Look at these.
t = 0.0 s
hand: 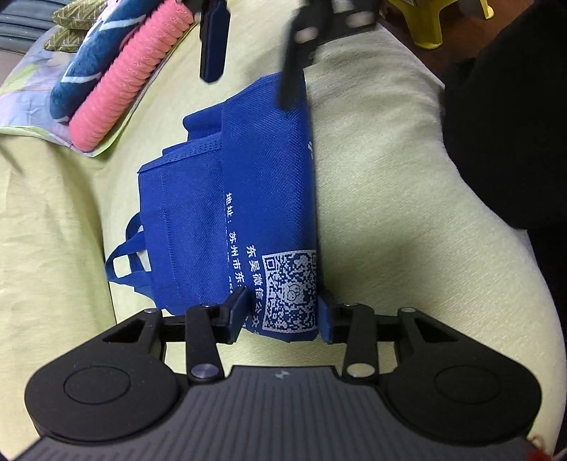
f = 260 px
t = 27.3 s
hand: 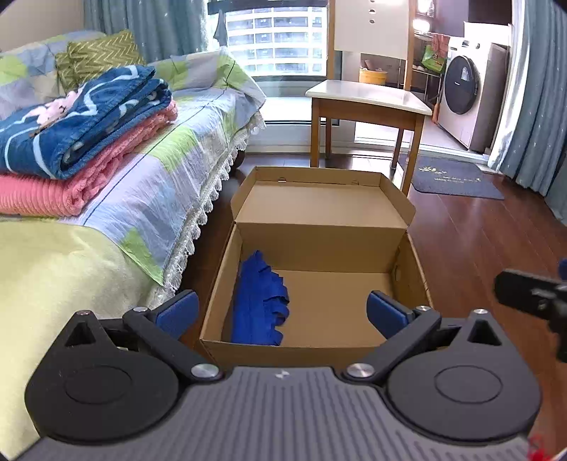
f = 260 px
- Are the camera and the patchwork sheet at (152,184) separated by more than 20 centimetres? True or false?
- True
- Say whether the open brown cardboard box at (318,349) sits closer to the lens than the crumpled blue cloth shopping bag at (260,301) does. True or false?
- True
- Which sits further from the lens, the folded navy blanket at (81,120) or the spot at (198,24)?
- The spot at (198,24)
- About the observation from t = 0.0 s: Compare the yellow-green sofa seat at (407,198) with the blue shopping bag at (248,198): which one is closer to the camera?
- The yellow-green sofa seat
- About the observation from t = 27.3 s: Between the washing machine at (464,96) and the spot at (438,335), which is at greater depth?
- The washing machine at (464,96)
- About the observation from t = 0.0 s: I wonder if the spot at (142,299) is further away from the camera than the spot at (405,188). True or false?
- True
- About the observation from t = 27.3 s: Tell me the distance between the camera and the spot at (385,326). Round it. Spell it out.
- Eleven centimetres
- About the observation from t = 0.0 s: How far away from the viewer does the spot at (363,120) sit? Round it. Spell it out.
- Fifteen centimetres
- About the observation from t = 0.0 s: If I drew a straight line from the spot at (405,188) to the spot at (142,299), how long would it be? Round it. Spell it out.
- Thirty-three centimetres
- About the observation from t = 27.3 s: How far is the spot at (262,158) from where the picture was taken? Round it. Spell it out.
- One hundred twenty-four centimetres
